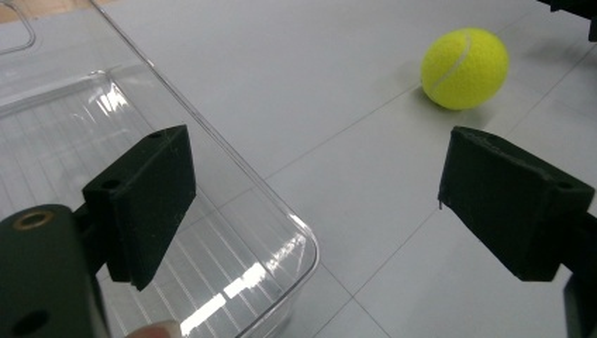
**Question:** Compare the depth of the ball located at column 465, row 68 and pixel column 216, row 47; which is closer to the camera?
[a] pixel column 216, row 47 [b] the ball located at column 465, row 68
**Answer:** b

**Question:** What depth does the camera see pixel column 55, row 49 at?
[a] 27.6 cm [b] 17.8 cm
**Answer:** a

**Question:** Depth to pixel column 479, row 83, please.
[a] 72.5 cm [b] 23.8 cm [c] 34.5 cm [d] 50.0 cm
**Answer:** b

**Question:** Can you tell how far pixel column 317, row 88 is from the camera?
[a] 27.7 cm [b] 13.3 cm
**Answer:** a

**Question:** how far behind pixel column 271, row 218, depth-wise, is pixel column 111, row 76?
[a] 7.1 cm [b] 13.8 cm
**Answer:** a

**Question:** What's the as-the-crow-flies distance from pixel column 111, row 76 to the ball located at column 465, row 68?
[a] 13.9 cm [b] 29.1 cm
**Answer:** b

